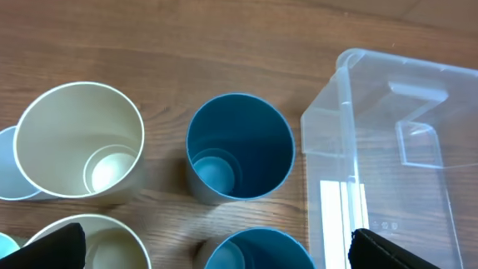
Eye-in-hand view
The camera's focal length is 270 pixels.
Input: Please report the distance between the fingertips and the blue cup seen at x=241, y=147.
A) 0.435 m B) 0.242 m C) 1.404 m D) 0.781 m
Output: B
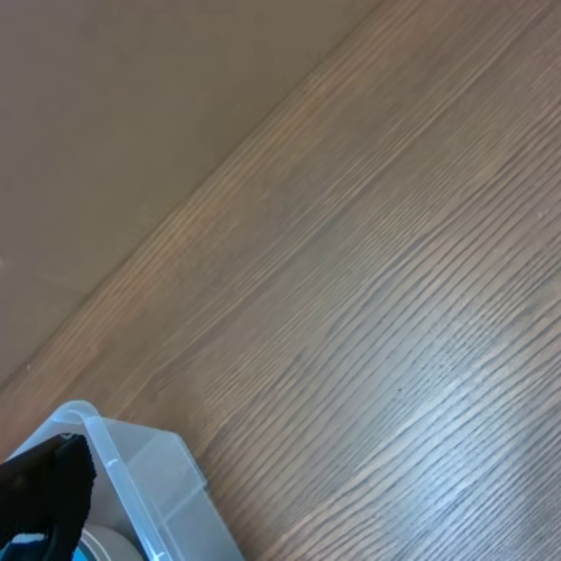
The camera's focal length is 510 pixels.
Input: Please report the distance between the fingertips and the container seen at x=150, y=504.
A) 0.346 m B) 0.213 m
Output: A
